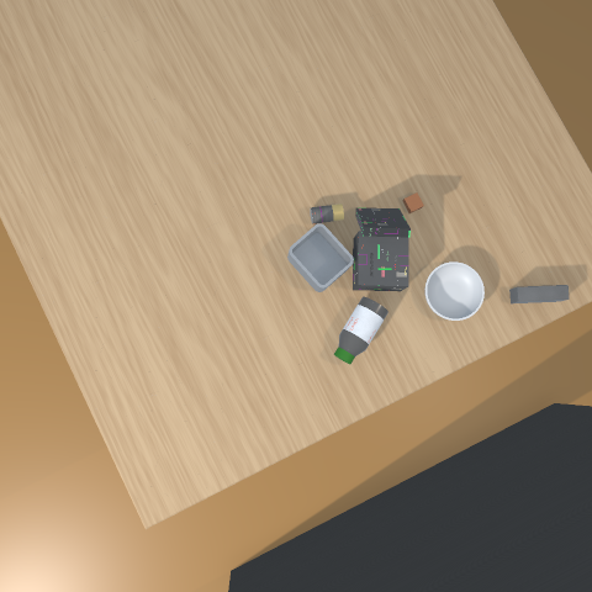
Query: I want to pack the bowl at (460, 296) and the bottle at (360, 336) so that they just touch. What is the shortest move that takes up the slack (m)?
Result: 0.06
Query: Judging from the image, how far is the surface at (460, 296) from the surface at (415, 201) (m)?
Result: 0.17
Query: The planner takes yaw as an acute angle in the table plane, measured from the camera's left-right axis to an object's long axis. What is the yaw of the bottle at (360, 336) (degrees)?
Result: 58
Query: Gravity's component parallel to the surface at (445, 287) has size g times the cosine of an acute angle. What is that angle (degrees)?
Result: 90
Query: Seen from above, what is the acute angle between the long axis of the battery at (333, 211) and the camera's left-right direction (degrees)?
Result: 8
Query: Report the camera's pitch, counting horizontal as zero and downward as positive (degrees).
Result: 82
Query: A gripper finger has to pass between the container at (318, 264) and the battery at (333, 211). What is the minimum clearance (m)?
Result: 0.01
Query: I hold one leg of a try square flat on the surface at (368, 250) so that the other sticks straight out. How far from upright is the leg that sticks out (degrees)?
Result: 0
